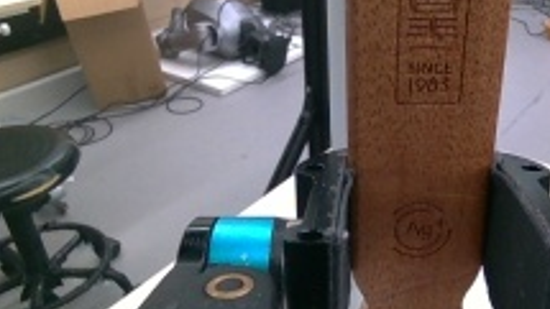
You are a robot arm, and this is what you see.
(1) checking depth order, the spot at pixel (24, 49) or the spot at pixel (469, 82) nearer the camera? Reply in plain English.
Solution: Of the spot at pixel (24, 49) and the spot at pixel (469, 82), the shallower in depth is the spot at pixel (469, 82).
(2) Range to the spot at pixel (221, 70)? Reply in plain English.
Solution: The camera's distance to the spot at pixel (221, 70) comes out to 256 centimeters.
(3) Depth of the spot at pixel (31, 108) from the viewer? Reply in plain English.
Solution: Along the camera's viewing axis, the spot at pixel (31, 108) is 240 centimeters out.
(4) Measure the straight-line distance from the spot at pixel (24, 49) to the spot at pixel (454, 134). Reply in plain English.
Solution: Measured point to point, the spot at pixel (24, 49) and the spot at pixel (454, 134) are 274 centimeters apart.
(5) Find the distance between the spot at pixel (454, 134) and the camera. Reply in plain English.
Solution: The camera is separated from the spot at pixel (454, 134) by 9 centimeters.
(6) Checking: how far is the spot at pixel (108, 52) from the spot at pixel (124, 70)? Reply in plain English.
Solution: A string stretched from the spot at pixel (108, 52) to the spot at pixel (124, 70) would measure 10 centimeters.
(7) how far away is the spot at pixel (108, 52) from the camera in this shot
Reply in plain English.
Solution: By my estimate, the spot at pixel (108, 52) is 223 centimeters from the camera.
